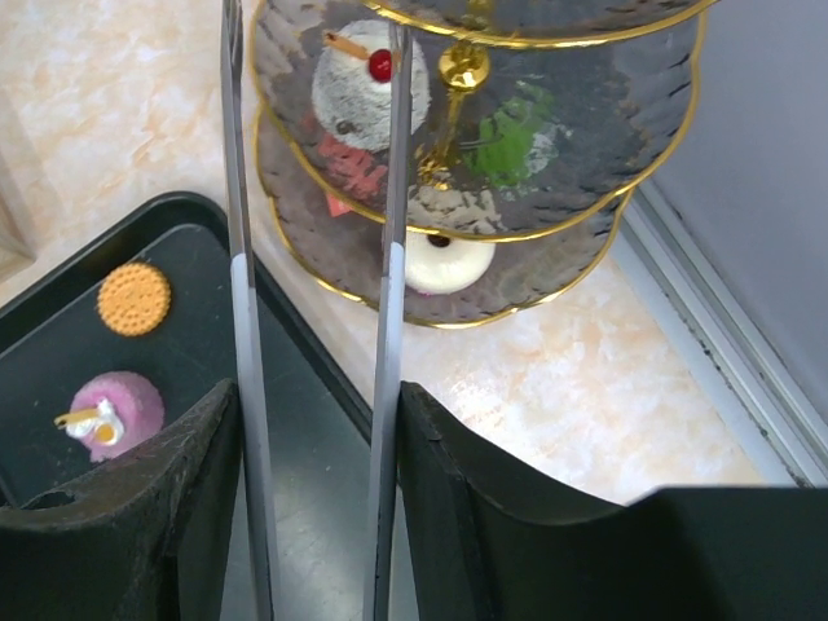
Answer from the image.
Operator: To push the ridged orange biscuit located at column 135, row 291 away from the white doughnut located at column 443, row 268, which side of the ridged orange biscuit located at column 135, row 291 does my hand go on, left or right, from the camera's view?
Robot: right
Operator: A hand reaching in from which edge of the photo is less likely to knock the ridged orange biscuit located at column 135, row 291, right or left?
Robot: right
